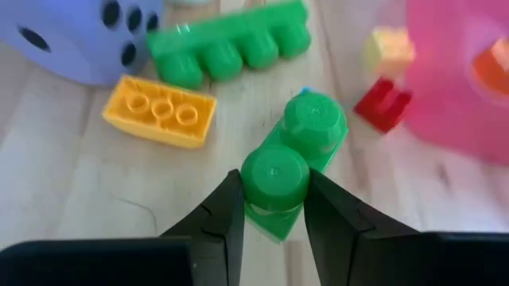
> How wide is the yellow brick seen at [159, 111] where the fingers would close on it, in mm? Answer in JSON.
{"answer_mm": 37}
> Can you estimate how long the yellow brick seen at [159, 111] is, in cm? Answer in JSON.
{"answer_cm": 6.5}
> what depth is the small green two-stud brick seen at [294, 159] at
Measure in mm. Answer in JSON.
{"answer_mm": 97}
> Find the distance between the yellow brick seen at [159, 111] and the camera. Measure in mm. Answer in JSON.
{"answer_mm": 164}
